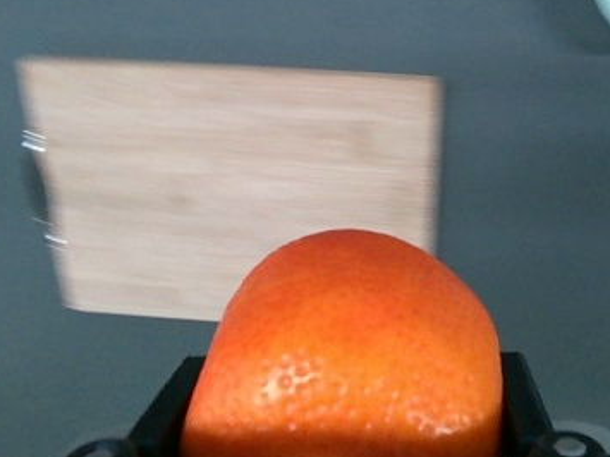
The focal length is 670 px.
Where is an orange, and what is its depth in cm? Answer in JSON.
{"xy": [341, 435], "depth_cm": 11.2}
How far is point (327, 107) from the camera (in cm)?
52.5
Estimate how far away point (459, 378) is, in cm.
12.1
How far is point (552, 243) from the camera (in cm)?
57.0
